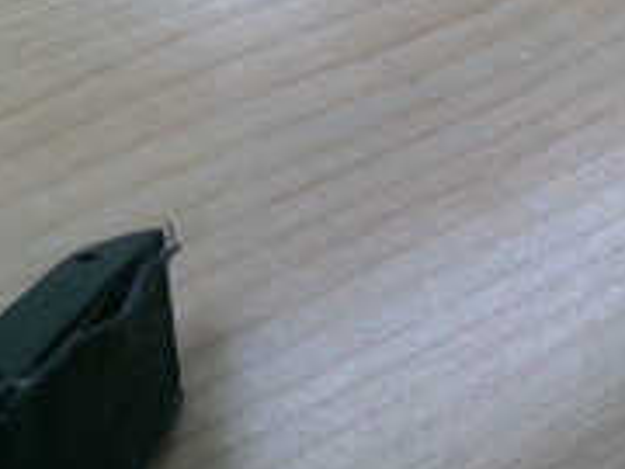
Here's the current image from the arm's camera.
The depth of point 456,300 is 13.4 cm.
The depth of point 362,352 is 13.1 cm.
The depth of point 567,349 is 12.7 cm.
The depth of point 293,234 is 14.4 cm.
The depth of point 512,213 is 14.1 cm.
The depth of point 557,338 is 12.8 cm.
